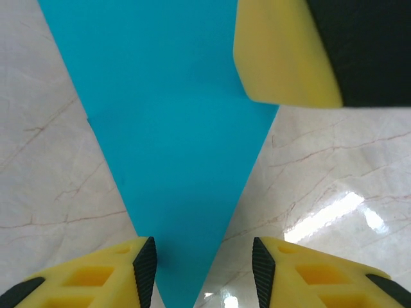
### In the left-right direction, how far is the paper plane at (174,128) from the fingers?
1.2 cm left.

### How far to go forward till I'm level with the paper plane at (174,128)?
3.0 cm.

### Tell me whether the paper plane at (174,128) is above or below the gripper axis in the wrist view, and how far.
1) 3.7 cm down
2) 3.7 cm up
2

